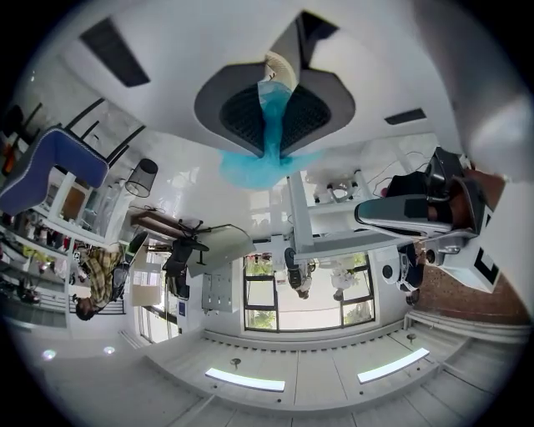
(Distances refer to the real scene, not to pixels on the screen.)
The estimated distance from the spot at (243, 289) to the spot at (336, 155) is 12.1 feet.
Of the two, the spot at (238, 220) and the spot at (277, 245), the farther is the spot at (277, 245).
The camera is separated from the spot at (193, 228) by 7.0 feet.
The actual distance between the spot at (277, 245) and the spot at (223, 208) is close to 5.6 feet.
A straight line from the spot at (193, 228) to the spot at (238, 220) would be 2.9 feet long.
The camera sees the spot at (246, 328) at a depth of 9.3 feet.
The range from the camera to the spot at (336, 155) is 3.0 feet.
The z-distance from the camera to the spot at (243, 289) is 10.8 feet.
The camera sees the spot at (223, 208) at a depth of 5.6 feet.
